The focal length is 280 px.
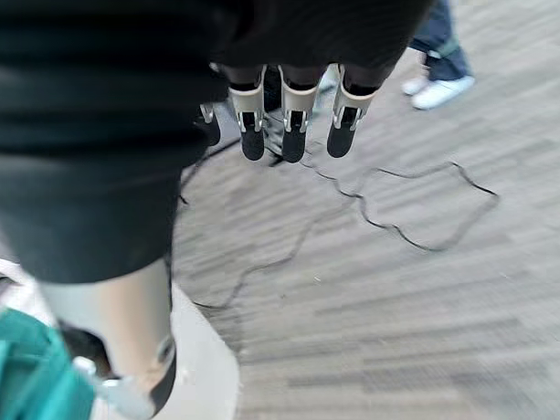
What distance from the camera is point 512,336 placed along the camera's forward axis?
56.3 centimetres

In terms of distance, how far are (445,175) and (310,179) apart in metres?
0.572

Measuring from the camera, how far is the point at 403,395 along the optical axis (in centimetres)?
59.5

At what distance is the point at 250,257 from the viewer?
1.210m

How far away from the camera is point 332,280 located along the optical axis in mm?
900

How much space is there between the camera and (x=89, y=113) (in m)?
0.044

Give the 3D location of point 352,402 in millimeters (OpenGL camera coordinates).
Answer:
(172, -459, -643)

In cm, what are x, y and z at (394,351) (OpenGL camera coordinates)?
(27.9, -34.5, -66.5)

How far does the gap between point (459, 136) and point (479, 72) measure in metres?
0.397

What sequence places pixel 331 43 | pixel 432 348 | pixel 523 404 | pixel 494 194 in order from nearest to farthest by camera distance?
pixel 331 43, pixel 523 404, pixel 432 348, pixel 494 194

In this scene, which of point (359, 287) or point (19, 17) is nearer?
point (19, 17)

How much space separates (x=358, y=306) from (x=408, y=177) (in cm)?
52.0

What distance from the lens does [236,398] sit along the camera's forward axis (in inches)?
34.88

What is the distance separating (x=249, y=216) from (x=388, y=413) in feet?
3.292

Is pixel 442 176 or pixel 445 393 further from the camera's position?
pixel 442 176

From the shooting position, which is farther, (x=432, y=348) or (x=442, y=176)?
(x=442, y=176)

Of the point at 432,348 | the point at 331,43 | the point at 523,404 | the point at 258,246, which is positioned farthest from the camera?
the point at 258,246

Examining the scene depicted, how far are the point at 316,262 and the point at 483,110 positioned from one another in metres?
0.833

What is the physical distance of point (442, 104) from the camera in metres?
1.194

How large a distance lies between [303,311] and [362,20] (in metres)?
0.905

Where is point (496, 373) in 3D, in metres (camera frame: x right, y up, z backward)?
(0.430, -0.326, -0.536)

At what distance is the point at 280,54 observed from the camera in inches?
2.75

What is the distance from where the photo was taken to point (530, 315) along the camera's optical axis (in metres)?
0.570
